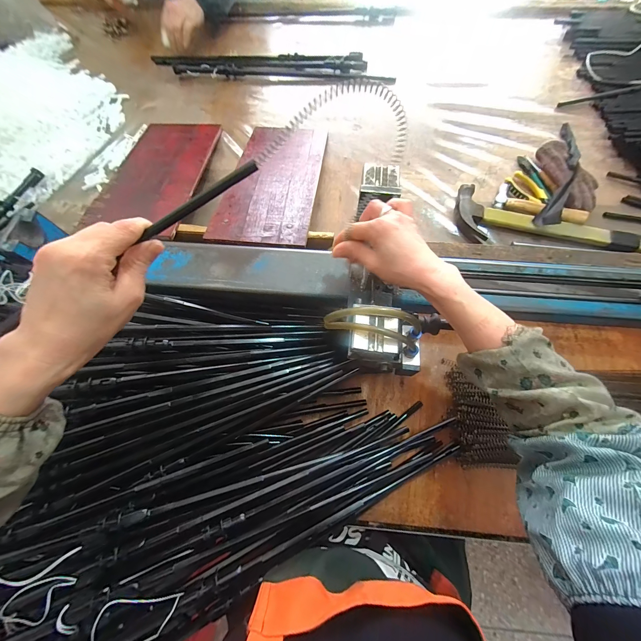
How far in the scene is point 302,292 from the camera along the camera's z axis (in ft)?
1.311

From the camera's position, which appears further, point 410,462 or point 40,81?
point 40,81

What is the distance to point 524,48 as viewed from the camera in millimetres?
741

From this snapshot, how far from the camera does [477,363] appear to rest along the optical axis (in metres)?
0.284

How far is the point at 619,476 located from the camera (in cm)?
19.7

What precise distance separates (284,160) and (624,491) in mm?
648

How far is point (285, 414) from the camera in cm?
41.8

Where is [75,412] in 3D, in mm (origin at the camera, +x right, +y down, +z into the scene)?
(-302, 114, 341)

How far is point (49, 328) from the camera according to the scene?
0.200 m

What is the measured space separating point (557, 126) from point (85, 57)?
4.020 ft

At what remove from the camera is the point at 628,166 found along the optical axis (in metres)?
0.585

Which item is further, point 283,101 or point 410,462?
point 283,101

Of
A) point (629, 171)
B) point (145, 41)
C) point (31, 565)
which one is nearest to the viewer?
point (31, 565)

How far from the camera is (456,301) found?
280mm

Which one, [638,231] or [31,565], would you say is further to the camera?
[638,231]

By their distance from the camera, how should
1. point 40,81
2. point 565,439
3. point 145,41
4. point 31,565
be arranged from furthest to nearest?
1. point 145,41
2. point 40,81
3. point 31,565
4. point 565,439

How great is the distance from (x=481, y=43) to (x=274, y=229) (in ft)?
2.784

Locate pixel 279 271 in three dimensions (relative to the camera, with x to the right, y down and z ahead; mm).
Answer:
(-62, -74, 421)

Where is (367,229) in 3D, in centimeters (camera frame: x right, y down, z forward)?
(5.2, -10.1, 30.7)

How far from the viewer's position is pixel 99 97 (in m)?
0.703

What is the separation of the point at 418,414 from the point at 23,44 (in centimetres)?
136.8

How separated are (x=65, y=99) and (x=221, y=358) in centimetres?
81.3

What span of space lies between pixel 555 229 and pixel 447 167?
0.800 feet
